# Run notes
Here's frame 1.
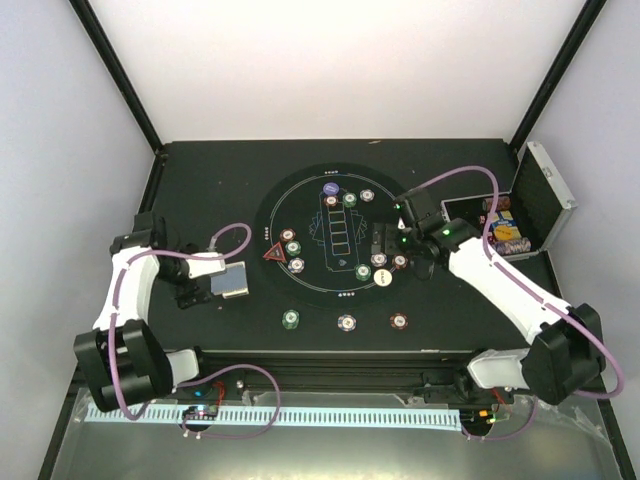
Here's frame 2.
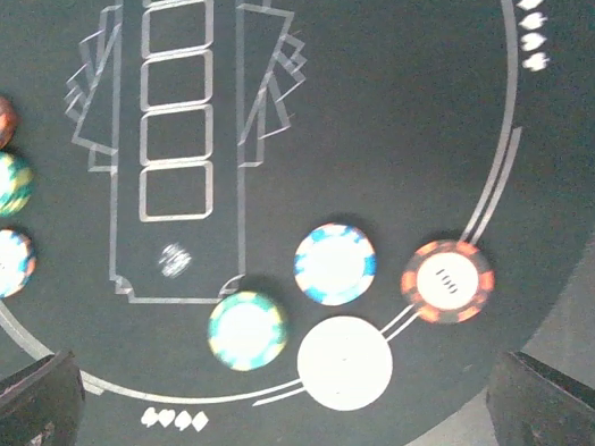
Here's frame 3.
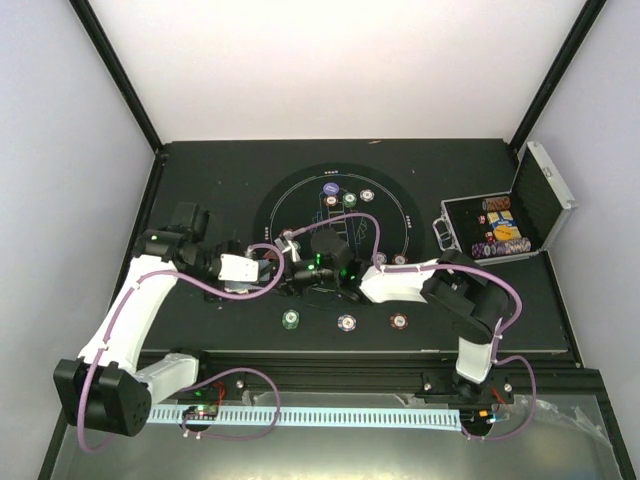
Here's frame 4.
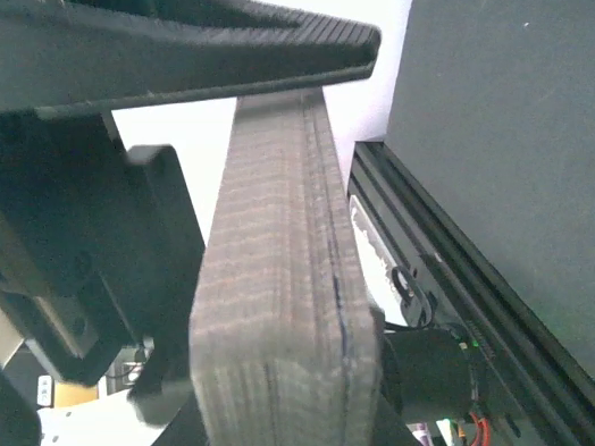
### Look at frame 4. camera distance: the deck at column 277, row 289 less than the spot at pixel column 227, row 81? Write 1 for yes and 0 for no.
1

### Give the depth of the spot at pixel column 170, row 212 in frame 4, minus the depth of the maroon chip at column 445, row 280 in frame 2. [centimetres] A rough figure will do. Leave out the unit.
-7

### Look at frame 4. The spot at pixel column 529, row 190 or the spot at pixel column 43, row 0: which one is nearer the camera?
spot at pixel column 43, row 0

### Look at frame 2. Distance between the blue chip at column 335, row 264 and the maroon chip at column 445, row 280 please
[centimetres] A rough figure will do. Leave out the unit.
5

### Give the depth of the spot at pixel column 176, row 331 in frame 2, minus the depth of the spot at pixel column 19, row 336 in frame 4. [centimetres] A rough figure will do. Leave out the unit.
14

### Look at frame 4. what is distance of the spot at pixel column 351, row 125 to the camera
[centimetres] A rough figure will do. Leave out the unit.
55

